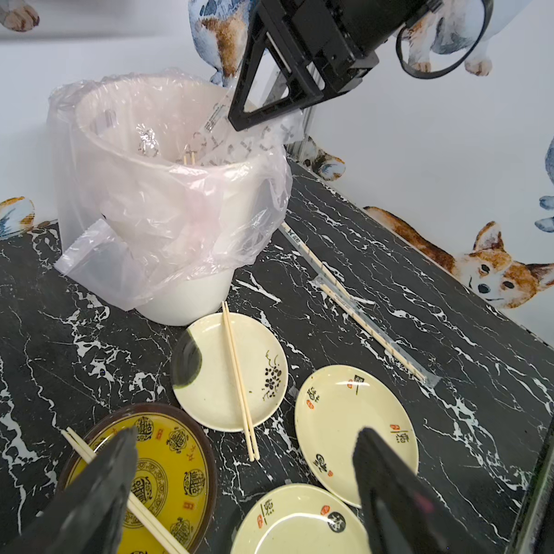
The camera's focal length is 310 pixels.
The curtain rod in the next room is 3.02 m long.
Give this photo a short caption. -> Plates, chopsticks and a lined bin on a table
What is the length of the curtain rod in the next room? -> 3.02 m
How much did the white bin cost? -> Can't tell from the photo
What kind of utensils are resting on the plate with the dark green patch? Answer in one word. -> Chopsticks
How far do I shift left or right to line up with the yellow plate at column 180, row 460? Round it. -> 0.07 metres to the left
